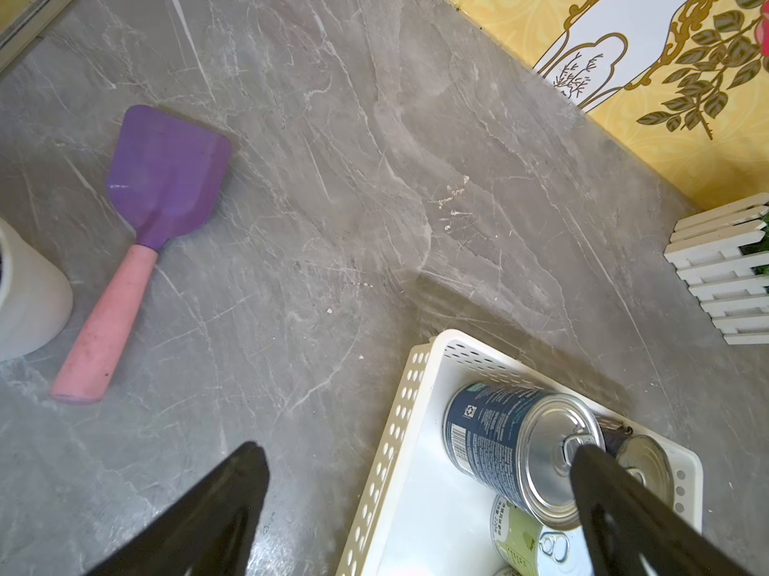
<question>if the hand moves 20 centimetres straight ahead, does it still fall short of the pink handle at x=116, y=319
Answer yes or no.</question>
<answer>no</answer>
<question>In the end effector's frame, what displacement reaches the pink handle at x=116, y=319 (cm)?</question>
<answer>The fingertips will meet the pink handle at x=116, y=319 after a gripper-frame move of 20.0 centimetres left, 3.2 centimetres down and 12.0 centimetres forward.</answer>
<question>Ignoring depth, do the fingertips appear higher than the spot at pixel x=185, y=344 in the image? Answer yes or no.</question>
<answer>No.</answer>
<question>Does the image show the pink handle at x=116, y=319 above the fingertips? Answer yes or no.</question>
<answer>Yes.</answer>
